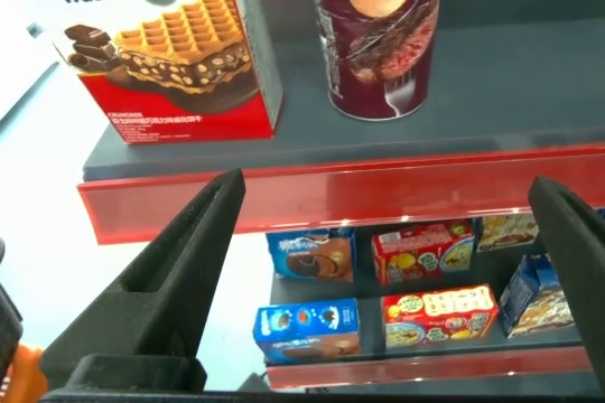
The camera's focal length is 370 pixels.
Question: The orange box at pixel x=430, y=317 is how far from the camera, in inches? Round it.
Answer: 18 in

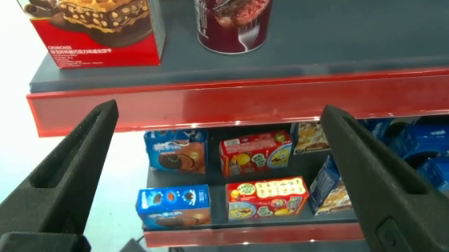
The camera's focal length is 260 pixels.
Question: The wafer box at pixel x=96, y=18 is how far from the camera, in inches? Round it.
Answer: 7 in

